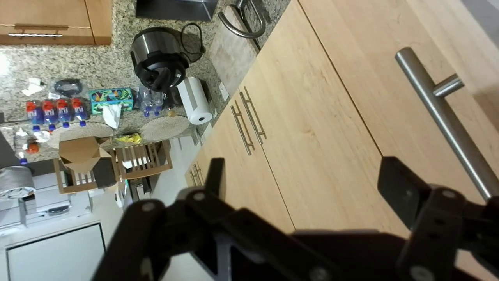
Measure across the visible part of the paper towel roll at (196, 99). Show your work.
True size ≈ 14.1 cm
Opposite edges: (183, 104), (205, 97)
Size in pixels = √((205 − 183)² + (104 − 97)²) = 23 px
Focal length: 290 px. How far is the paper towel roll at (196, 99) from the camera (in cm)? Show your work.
Depth = focal length × true size ÷ size in pixels = 290 × 14.1 ÷ 23 = 177.8 cm
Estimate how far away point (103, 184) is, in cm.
253.7
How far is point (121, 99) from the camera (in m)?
1.696
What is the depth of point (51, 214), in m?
4.236
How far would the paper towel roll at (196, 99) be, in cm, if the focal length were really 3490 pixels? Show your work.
Depth = focal length × true size ÷ size in pixels = 3490 × 14.1 ÷ 23 = 2139.5 cm
